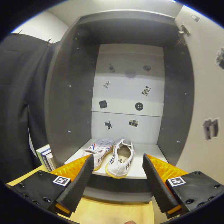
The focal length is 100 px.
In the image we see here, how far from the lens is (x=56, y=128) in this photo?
0.24 meters

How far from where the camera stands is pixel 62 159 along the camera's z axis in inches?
9.95

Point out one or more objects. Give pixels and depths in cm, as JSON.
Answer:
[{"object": "cabinet", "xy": [68, 102], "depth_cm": 29.8}, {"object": "bottom shelf", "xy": [137, 168], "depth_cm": 26.6}]

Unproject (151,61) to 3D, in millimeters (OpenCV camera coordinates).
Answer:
(188, -293, 423)

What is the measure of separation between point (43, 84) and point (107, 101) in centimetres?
61.3

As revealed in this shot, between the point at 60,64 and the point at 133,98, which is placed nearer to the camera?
the point at 60,64

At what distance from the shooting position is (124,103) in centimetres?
46.0

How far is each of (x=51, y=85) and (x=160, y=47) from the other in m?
0.56

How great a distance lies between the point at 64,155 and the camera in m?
0.27

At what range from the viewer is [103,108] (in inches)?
18.89

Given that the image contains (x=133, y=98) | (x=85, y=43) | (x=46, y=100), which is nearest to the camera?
(x=46, y=100)

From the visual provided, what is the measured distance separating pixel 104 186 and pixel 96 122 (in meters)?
0.35

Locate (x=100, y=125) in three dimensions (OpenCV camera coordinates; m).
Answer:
(-0.056, 0.075, 0.489)

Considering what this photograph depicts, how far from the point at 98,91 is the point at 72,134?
0.26 metres

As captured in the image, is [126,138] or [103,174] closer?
[103,174]

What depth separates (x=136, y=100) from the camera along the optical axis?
1.473 ft

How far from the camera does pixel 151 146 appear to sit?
424 mm

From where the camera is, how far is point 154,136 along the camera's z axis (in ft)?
1.46
